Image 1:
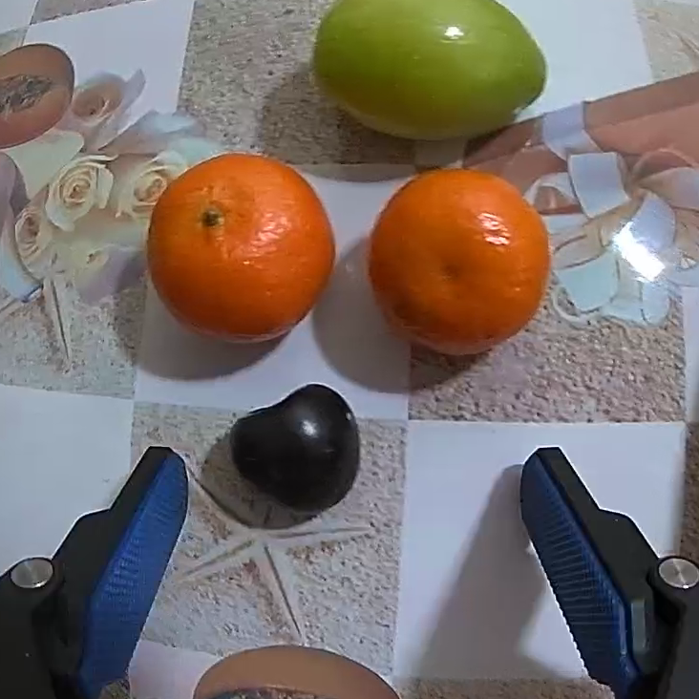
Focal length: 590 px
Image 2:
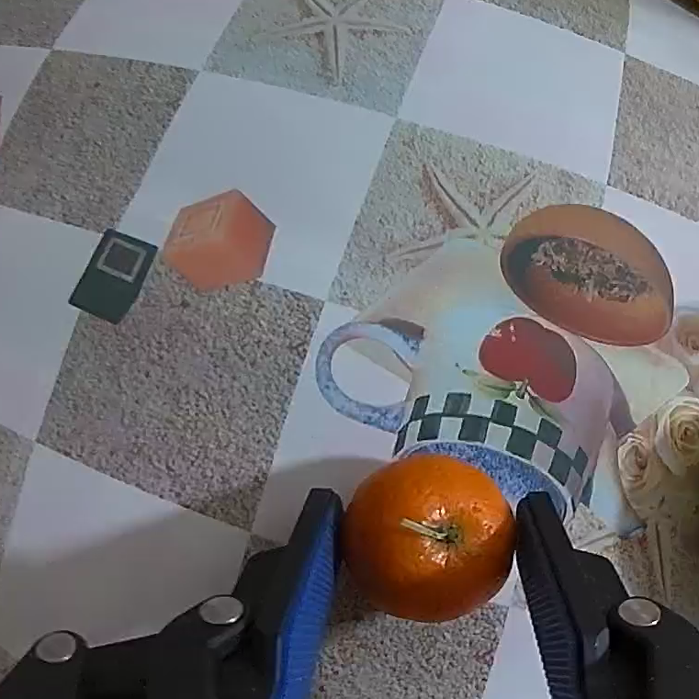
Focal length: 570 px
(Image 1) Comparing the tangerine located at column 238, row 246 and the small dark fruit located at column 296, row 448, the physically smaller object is the small dark fruit.
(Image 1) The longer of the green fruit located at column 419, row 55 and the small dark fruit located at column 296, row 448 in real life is the green fruit.
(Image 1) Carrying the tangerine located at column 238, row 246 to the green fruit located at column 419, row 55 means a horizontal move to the right in the frame.
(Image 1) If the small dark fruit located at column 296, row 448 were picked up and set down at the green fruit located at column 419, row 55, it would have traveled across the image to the right.
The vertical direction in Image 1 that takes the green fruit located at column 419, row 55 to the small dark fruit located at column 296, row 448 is down.
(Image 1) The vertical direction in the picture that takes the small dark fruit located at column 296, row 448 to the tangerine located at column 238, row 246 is up.
